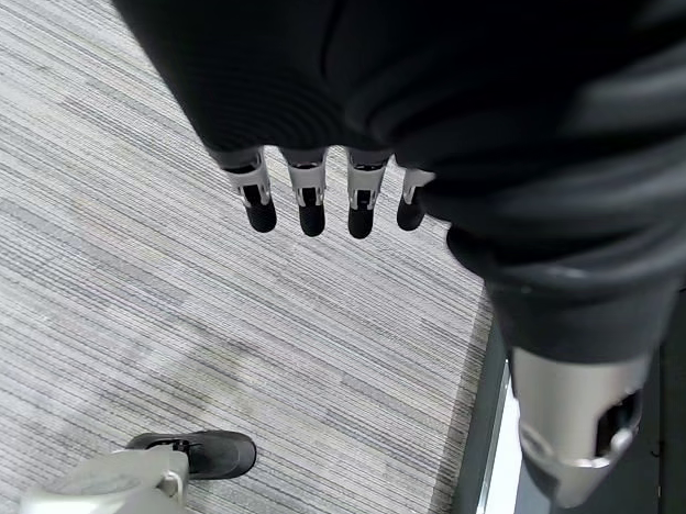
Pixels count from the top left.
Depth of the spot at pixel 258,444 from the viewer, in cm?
55.7 cm
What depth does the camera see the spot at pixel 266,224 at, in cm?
19.8 cm
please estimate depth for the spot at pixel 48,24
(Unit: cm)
74.8 cm
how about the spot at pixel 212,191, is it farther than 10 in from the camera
Yep
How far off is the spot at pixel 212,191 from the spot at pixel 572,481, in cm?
72.4 cm
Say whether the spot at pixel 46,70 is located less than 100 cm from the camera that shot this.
Yep
